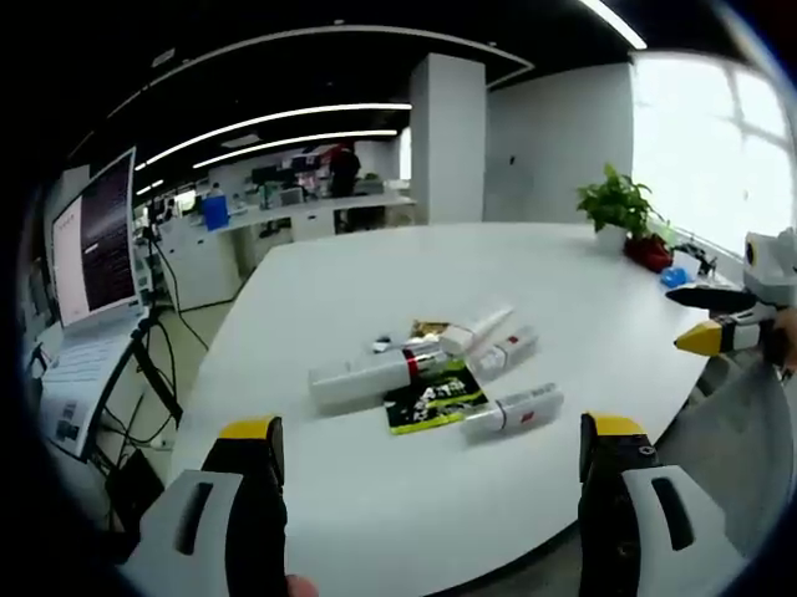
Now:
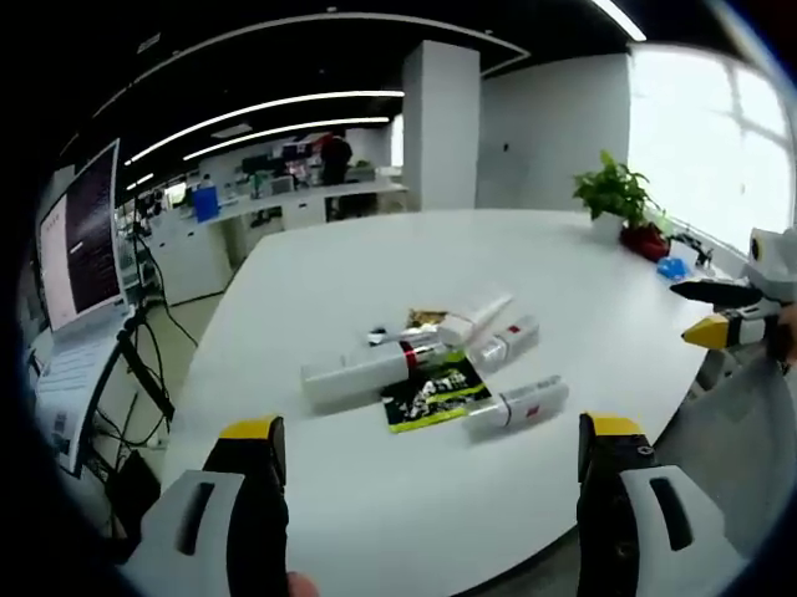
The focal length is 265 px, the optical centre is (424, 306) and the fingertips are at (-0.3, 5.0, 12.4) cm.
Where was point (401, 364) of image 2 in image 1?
[403, 371]
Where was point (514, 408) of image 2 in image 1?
[510, 414]
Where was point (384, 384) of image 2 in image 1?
[387, 389]
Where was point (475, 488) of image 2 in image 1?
[469, 488]
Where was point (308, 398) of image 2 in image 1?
[314, 401]
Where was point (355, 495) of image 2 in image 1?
[355, 492]
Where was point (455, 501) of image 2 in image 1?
[450, 500]
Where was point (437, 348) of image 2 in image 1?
[438, 357]
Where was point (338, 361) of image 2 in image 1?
[343, 366]
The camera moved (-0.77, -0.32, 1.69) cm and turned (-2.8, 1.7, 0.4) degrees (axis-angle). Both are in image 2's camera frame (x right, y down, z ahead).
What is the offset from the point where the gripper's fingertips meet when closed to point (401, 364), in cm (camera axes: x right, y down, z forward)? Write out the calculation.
Same point in image 1: (403, 371)
Lens distortion: small
With the camera's turn undone = (403, 371) rotated by (2.8, -1.7, -0.4) degrees = (396, 358)
Shift in y = 358 - 364 = -6 px, too small to triangulate
Depth by eye ≈ 28.5 cm
Right of the camera ≈ -2.5 cm
Down from the camera ≈ 6.4 cm
From the fingertips = (right, down, depth) - fingertips = (-2.5, 6.4, 28.5) - (-0.3, 5.0, 12.4) = (-2.2, 1.4, 16.1) cm
Between the fingers? no
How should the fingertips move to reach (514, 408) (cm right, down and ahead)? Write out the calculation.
Same point in image 1: (510, 414)
Lens distortion: too large to triangulate
Depth by eye ≈ 23.3 cm
Right of the camera ≈ 8.8 cm
Down from the camera ≈ 9.9 cm
From the fingertips = (right, down, depth) - fingertips = (8.8, 9.9, 23.3) - (-0.3, 5.0, 12.4) = (9.1, 4.9, 10.9) cm
Between the fingers? no
